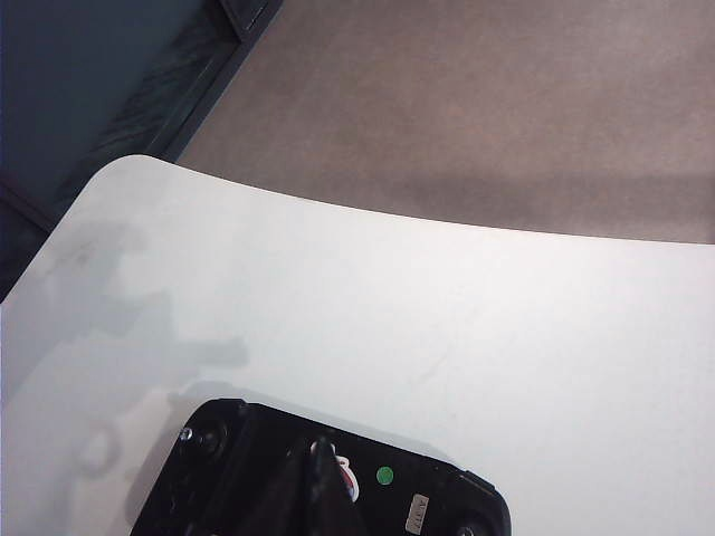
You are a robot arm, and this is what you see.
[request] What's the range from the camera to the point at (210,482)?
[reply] 12.2 inches
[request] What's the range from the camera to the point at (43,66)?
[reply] 49.4 inches
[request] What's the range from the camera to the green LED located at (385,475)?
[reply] 11.7 inches
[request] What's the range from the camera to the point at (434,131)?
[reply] 55.8 inches
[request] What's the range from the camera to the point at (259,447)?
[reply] 12.6 inches
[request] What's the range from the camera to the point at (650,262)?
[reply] 13.8 inches
